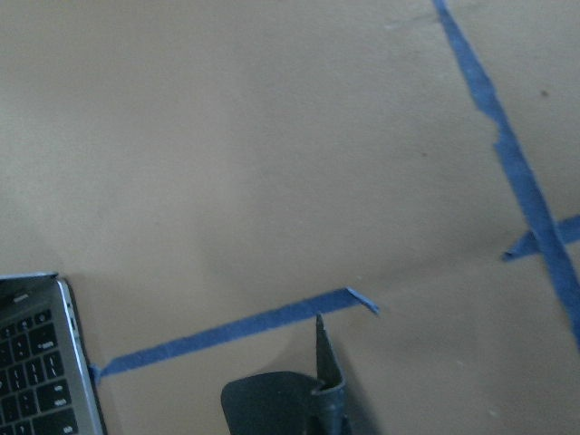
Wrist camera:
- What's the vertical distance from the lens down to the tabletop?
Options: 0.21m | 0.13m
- 0.21m
